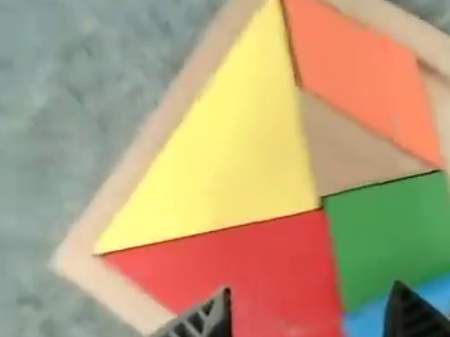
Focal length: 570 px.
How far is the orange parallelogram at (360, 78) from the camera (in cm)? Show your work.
True span ≈ 2.5 cm
Edges: (340, 110), (388, 36)
Span in the image = sqrt((388 - 340)^2 + (110 - 36)^2) = 88 px
Distance from the camera = focal length * true span / span in the image = 570 * 2.5 / 88 = 16.2 cm
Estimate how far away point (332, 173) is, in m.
0.158
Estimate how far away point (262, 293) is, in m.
0.158
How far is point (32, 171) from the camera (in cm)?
17.7
